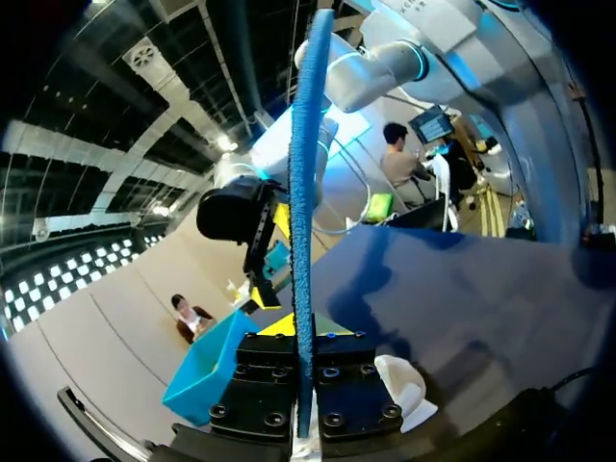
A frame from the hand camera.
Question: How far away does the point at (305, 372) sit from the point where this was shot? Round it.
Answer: Approximately 0.07 meters

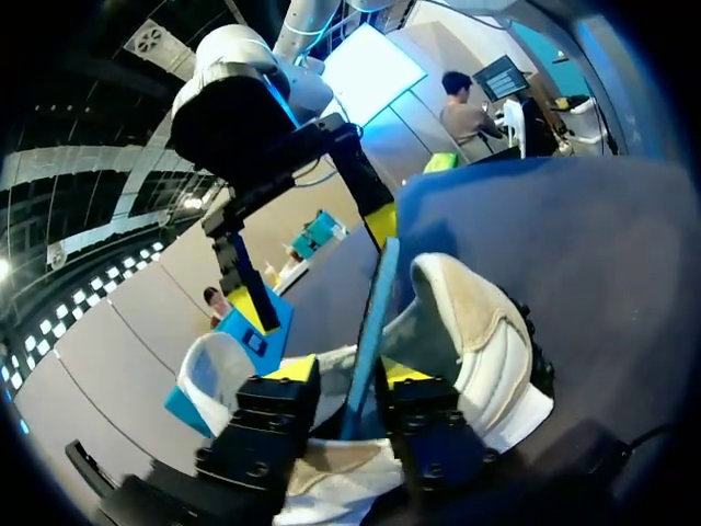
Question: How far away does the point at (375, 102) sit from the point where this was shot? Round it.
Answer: Approximately 1.43 meters

